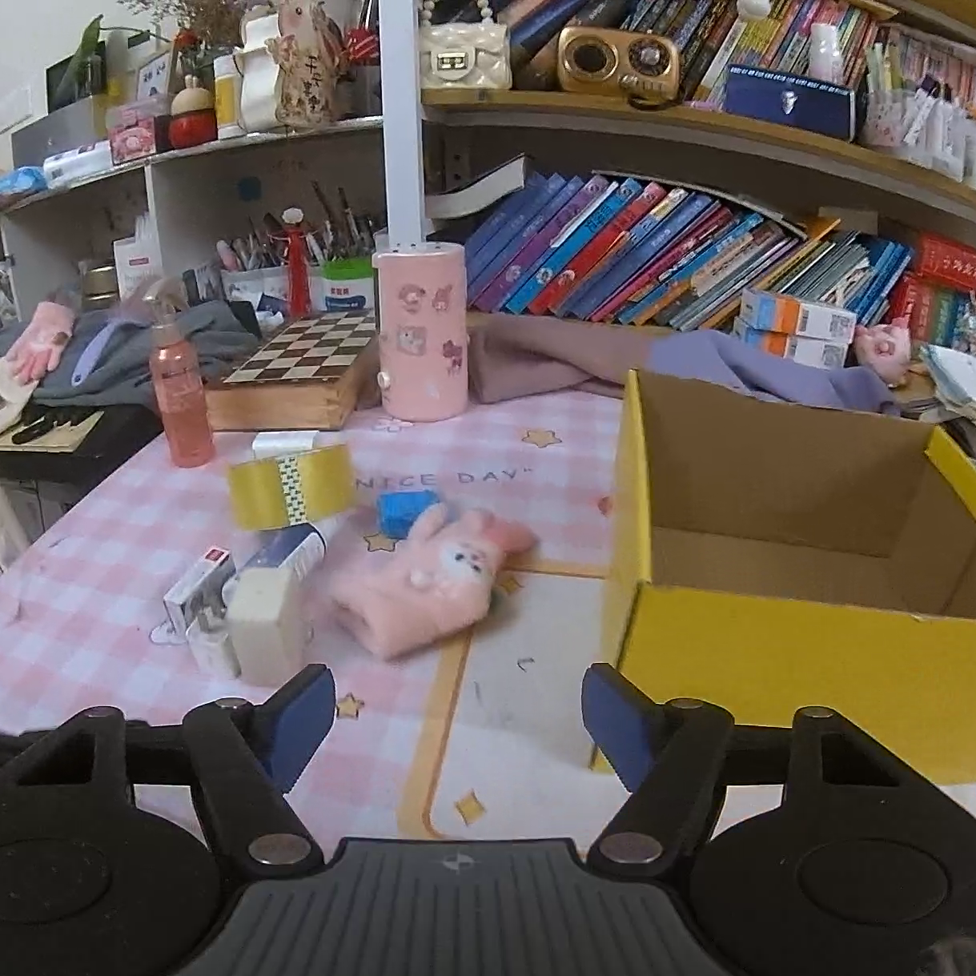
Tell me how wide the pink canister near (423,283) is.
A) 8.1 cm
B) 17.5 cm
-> A)
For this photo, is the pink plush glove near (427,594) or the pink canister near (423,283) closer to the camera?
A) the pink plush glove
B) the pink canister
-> A)
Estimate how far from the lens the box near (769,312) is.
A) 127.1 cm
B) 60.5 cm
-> B)
